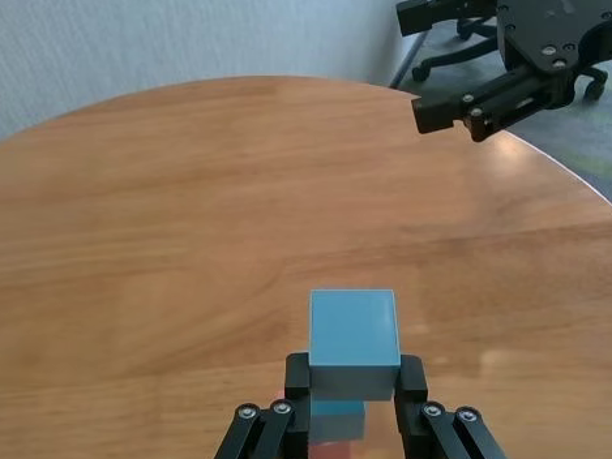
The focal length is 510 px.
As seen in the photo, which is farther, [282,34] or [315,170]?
[282,34]

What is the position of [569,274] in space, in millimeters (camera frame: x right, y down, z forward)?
(165, 28, 313)

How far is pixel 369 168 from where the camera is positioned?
0.394 meters

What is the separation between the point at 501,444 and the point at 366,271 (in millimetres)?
127

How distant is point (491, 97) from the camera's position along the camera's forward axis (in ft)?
0.777

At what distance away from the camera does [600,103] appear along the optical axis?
1.688 m

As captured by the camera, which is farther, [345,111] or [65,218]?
[345,111]

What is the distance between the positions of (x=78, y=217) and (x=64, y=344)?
11.0 cm

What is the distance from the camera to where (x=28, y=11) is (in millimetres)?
477

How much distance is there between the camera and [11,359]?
30.3cm

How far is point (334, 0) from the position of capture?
1126 millimetres

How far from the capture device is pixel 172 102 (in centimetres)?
47.5

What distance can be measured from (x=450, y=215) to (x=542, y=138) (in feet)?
4.666

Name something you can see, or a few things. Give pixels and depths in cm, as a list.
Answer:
- held block (354,342): 16.9 cm

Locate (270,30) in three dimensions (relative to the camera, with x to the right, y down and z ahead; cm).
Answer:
(-6.1, -34.6, 89.9)

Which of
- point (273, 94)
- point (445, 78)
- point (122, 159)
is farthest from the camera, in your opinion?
point (445, 78)

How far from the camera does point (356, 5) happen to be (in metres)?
1.262

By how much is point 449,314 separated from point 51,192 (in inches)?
12.26
